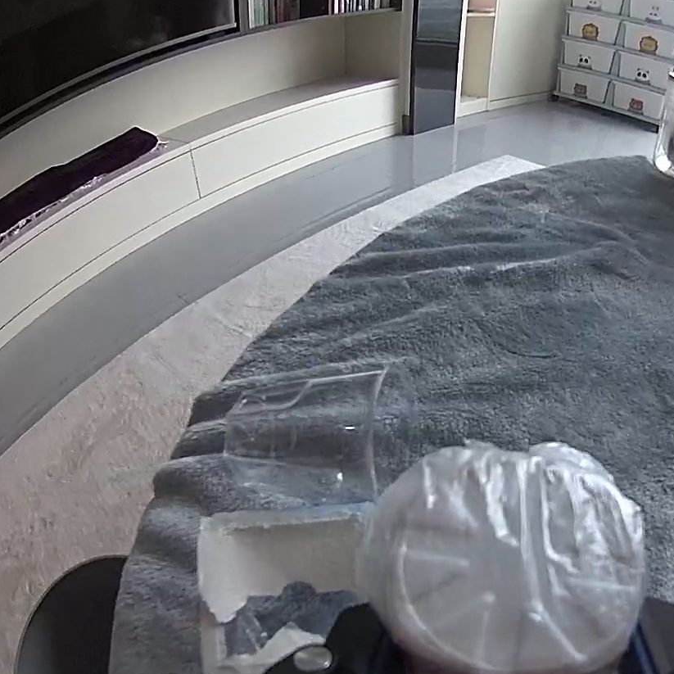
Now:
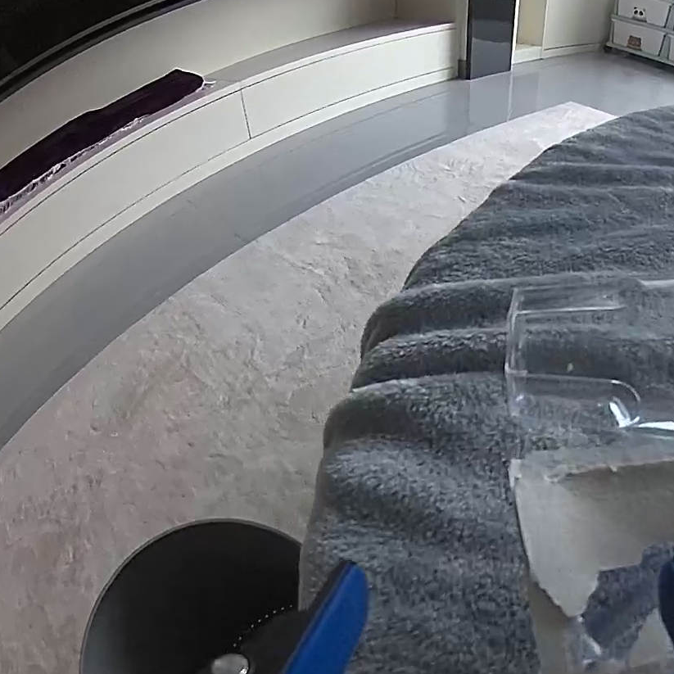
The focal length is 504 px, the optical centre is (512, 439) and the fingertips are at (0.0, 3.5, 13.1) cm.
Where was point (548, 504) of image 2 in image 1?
[219, 548]
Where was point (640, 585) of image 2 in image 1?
[278, 608]
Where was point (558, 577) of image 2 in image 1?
[217, 596]
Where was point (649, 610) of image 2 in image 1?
[279, 626]
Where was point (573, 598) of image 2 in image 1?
[225, 610]
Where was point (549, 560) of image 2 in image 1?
[213, 585]
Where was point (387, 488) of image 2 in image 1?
[166, 533]
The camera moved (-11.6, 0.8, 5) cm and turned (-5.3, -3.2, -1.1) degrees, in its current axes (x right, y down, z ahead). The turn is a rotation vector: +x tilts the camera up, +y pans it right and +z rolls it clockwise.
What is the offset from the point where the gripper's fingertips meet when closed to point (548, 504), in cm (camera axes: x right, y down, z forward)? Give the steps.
In image 1: (219, 548)
Lens distortion: too large to triangulate
Depth by eye ≈ 13.1 cm
Right of the camera = (x − centre x) × depth ÷ focal length = (548 − 512) × 13.1 ÷ 504 = 0.9 cm
Down from the camera = (y − centre y) × depth ÷ focal length = (504 − 439) × 13.1 ÷ 504 = 1.7 cm
Offset = (right, down, depth) − fingertips = (0.9, 1.7, 13.1) − (0.0, 3.5, 13.1) = (0.9, -1.8, 0.0) cm
Between the fingers? maybe
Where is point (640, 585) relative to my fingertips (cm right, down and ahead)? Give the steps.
In image 1: (278, 608)
Lens distortion: too large to triangulate
Depth by eye ≈ 12.9 cm
Right of the camera ≈ 3.4 cm
Down from the camera ≈ 4.0 cm
Offset = (right, down, depth) − fingertips = (3.4, 4.0, 12.9) − (0.0, 3.5, 13.1) = (3.4, 0.5, -0.2) cm
Between the fingers? maybe
